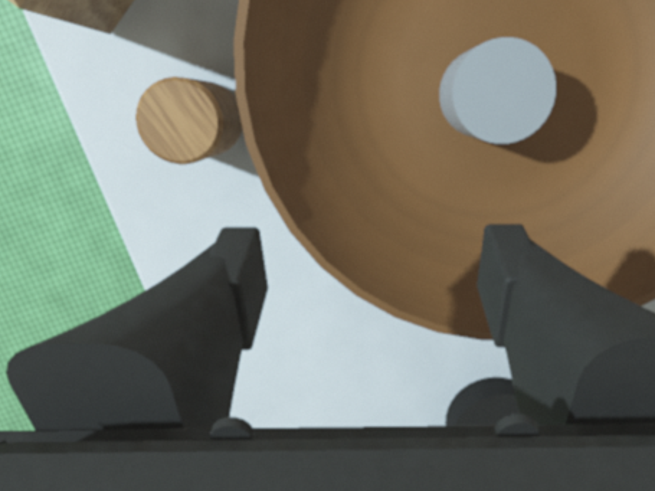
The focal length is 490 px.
How far from the camera would you say the cap at (x=498, y=91) is? Reply in plain English. In this image, the depth of the cap at (x=498, y=91) is roughly 15.5cm.
Say the depth of point (x=231, y=114). Reply in plain English. In camera coordinates, point (x=231, y=114) has a depth of 17.7cm.
How far is the cylinder at (x=187, y=120) from where the picture was taken? Reply in plain English. The cylinder at (x=187, y=120) lies at roughly 16.5cm from the camera.
ok so point (x=612, y=193) and point (x=238, y=349), which one is further away from the camera in this shot
Reply in plain English. Of point (x=612, y=193) and point (x=238, y=349), the one with the larger depth is point (x=612, y=193).
Quick one: point (x=305, y=408) nearer the lens than point (x=184, y=104)? (yes/no) No.
Report the depth value at point (x=550, y=97). Reply in plain English. Judging by eye, point (x=550, y=97) is 15.5cm from the camera.
Estimate depth: point (x=30, y=71). Reply in plain English. The z-distance from the camera to point (x=30, y=71) is 99.9cm.
